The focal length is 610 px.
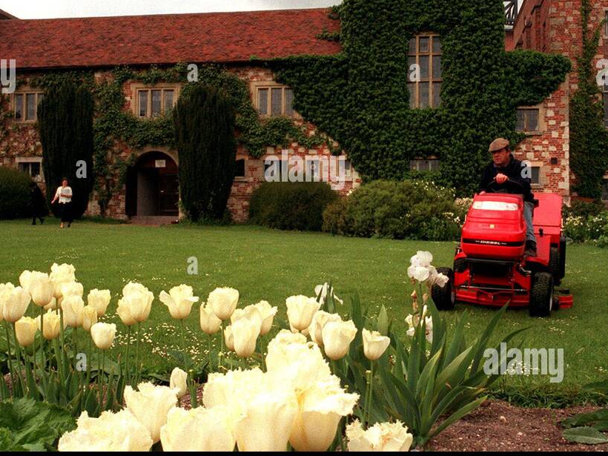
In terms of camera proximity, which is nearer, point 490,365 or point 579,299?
point 490,365

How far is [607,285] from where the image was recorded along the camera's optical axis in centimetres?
921

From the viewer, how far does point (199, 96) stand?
2292cm

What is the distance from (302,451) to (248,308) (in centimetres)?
92

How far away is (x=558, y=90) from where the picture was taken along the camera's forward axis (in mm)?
22664

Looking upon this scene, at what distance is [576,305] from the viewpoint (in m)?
7.71

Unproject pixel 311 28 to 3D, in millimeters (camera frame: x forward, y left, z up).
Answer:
(25752, -306, 8582)

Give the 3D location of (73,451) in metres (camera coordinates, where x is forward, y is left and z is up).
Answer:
(1.06, 0.40, -0.38)

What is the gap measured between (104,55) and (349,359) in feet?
86.1

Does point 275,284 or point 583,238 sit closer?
point 275,284

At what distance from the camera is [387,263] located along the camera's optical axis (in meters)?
11.0

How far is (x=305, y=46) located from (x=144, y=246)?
1443 cm

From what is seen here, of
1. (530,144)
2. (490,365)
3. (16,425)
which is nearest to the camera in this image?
(16,425)

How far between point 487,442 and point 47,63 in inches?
1068

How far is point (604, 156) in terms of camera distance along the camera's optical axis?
2403 cm

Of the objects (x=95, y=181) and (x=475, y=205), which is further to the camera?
(x=95, y=181)

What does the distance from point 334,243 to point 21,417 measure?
1294 cm

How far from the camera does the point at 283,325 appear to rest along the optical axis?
11.5ft

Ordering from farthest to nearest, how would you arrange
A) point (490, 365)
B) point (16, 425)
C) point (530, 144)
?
point (530, 144) > point (490, 365) > point (16, 425)

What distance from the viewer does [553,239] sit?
7831 millimetres

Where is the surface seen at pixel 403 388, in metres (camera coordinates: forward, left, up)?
(2.52, -0.41, -0.66)

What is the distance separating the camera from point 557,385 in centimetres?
385

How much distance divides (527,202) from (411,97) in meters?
17.1
